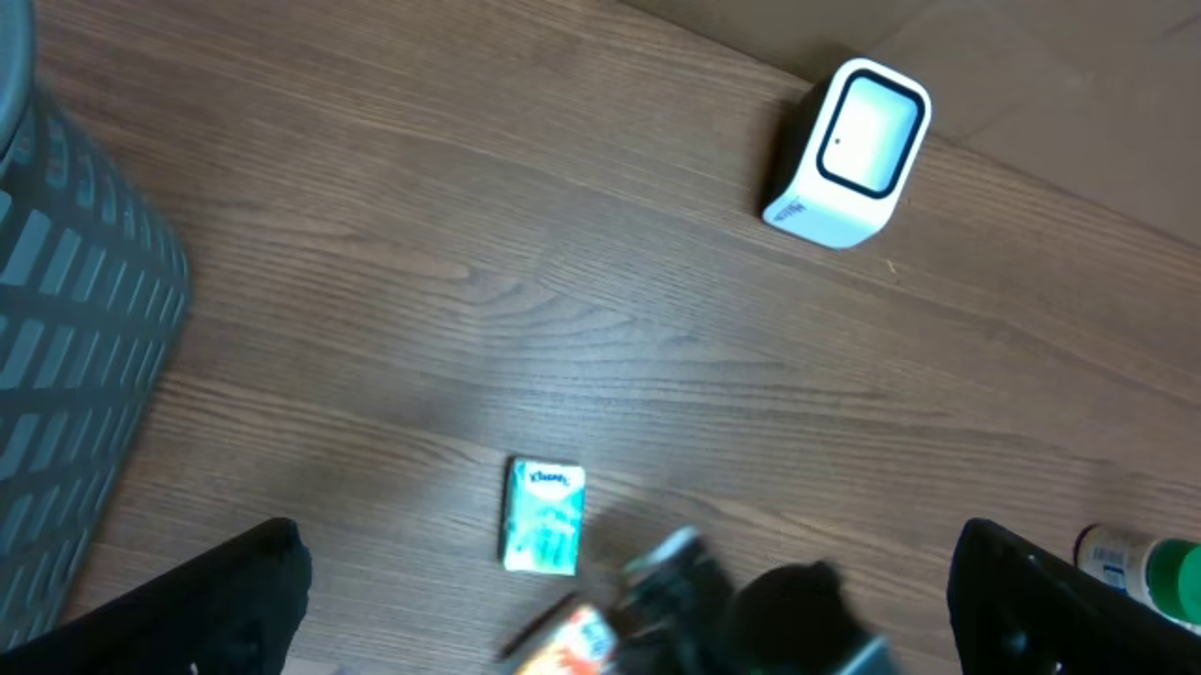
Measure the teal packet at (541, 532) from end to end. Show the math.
Actual size: about 7.6 cm
Edges: (538, 573), (549, 461)
Size in the image = sqrt((549 - 538)^2 + (573 - 461)^2) = 113 px
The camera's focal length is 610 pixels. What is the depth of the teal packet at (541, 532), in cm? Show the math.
Distance = focal length * actual size / size in the image = 610 * 7.6 / 113 = 41.0 cm
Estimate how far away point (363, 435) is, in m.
0.419
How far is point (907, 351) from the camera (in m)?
0.543
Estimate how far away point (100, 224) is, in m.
0.242
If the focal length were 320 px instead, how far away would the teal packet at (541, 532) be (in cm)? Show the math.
Distance = focal length * actual size / size in the image = 320 * 7.6 / 113 = 21.5 cm
